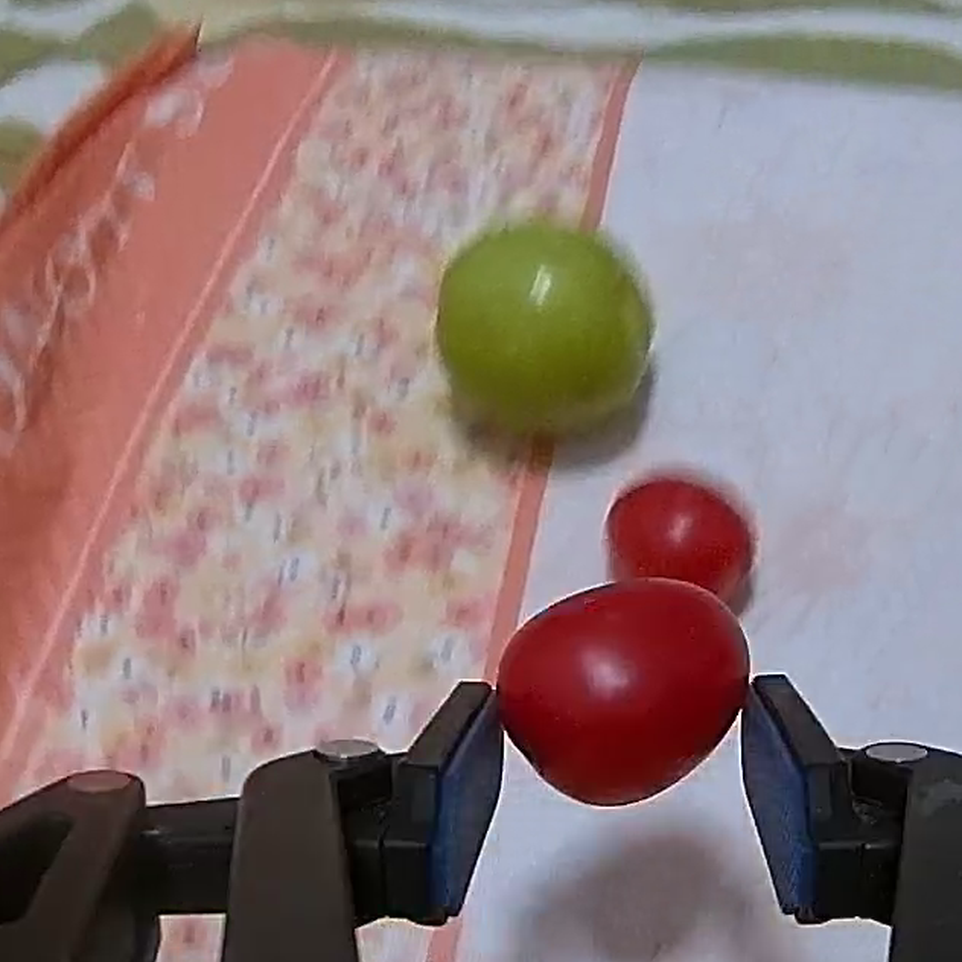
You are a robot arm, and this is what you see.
> Compare the true physical dimensions of the green apple seen at (539, 318) and the red cherry tomato seen at (624, 682). Which is smaller?
[a] the red cherry tomato
[b] the green apple
[a]
> Looking at the green apple seen at (539, 318), would the red cherry tomato seen at (624, 682) have to come closer to the camera or go farther from it to end up there?
[a] closer
[b] farther
[b]
> Picture-wise, does getting the red cherry tomato seen at (624, 682) to the green apple seen at (539, 318) require moving it down or up?
[a] down
[b] up
[b]
